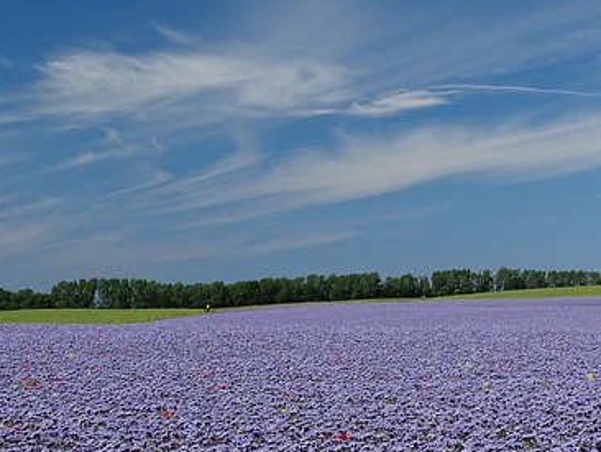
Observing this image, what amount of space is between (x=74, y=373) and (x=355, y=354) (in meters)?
4.36

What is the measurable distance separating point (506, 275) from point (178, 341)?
1626 inches

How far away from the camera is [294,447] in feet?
25.9

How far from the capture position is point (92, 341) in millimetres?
18687

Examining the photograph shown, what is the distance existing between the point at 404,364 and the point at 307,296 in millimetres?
38601

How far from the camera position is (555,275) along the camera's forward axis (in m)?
56.6

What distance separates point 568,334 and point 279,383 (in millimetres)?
8702

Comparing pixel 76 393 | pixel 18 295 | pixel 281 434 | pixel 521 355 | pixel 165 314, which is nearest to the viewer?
pixel 281 434

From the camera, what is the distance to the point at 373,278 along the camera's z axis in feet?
171

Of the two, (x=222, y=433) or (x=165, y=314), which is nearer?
(x=222, y=433)

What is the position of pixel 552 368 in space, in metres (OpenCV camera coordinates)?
(3.49, 1.99, 11.84)

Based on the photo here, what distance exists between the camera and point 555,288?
55205 mm

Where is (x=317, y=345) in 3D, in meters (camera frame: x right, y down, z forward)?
(0.33, 2.21, 16.11)

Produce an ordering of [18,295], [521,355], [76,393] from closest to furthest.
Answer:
1. [76,393]
2. [521,355]
3. [18,295]

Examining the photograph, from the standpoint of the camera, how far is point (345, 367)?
1271cm

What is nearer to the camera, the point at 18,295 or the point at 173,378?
the point at 173,378

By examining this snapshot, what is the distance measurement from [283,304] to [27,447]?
38.7 metres

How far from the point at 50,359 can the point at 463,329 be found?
31.3ft

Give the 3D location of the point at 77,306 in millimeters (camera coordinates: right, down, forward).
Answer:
(-11881, 4338, 48340)

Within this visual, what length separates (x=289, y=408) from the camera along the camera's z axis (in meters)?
9.47

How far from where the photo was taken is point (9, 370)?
1347 cm

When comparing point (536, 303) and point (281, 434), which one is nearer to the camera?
point (281, 434)

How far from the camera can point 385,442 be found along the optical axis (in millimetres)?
8014
